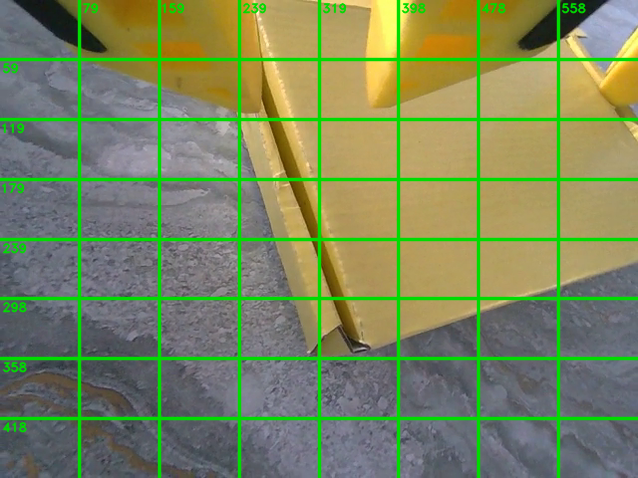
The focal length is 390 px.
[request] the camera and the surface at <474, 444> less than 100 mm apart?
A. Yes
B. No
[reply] B
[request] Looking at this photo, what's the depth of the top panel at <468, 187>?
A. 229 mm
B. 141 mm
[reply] B
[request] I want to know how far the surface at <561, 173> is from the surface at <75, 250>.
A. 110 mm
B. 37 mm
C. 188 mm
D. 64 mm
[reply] C
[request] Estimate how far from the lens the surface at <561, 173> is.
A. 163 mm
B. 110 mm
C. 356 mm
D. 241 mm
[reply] A
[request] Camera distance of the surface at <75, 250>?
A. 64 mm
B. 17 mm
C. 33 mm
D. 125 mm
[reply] D
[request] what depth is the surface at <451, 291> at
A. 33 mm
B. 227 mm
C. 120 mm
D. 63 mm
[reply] C
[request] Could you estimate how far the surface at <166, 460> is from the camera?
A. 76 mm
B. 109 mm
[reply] B
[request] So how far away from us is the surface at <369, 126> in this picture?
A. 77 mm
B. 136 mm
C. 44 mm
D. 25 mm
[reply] B
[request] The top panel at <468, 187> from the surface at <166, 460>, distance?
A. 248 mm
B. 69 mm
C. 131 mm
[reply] C
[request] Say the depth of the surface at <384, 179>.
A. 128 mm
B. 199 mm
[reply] A
